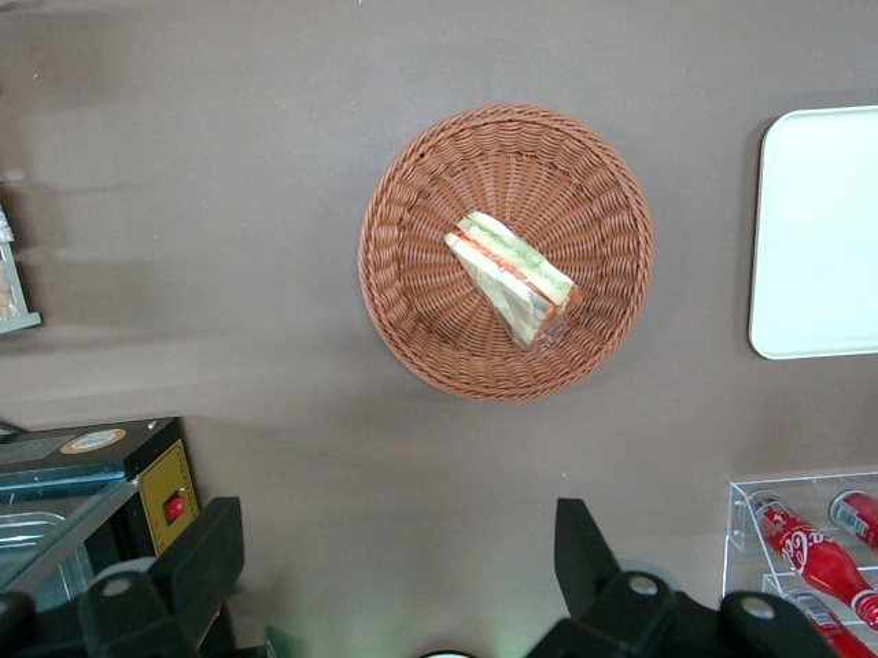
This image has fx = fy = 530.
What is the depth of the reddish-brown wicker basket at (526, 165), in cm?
51.9
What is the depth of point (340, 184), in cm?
56.2
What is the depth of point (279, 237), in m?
0.57
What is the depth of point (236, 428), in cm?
62.4
